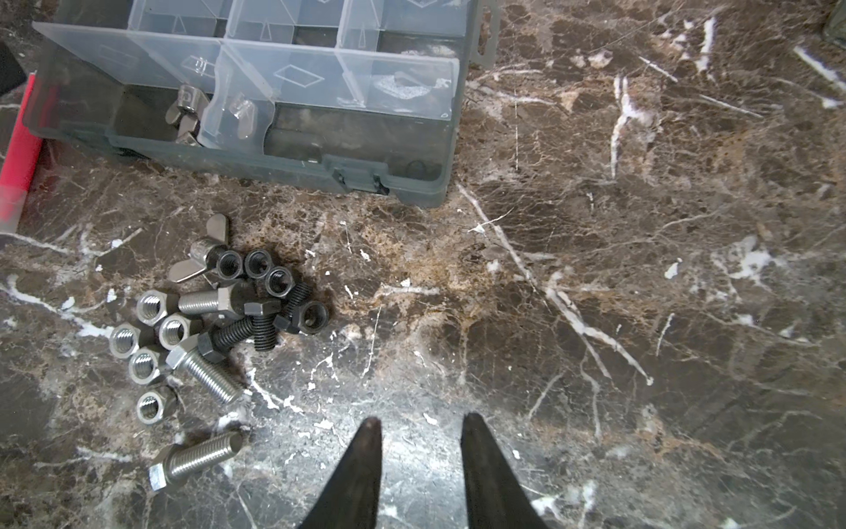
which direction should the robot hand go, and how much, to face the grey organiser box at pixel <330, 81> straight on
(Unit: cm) Needs 5.9 centimeters to the left and 9.8 centimeters up to point at the grey organiser box at pixel <330, 81>.
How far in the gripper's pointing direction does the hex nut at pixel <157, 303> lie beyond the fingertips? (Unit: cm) 13.0 centimeters ahead.
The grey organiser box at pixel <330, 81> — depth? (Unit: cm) It's roughly 19.9 centimeters from the lens.
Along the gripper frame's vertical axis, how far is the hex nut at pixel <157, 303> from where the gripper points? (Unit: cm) For the arm to point straight at the hex nut at pixel <157, 303>, its up/down shift in the gripper's own frame is 4.2 centimeters down.
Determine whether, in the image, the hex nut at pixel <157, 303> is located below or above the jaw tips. In the image, the hex nut at pixel <157, 303> is above the jaw tips.
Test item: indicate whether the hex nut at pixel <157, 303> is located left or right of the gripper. Left, as far as I can tell.
